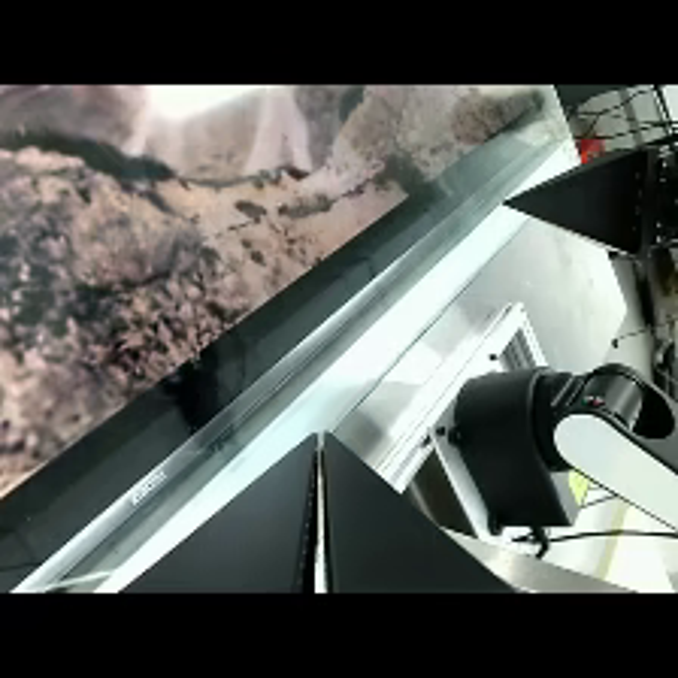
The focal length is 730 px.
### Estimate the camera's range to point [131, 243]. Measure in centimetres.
44.2

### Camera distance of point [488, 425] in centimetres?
61.3

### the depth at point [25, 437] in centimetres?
37.6

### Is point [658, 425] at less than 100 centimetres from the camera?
Yes.

